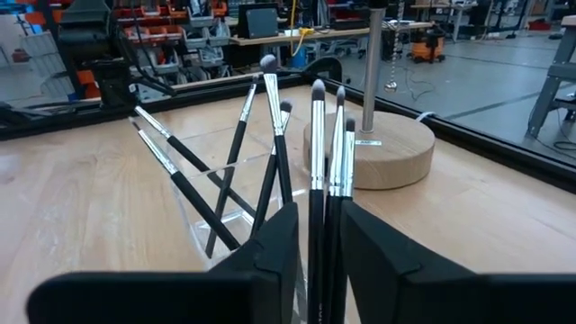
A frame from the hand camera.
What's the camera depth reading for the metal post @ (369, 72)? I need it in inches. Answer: 11.4 inches
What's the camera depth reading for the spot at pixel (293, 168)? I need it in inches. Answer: 12.5 inches
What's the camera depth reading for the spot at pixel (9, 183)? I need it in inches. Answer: 12.1 inches
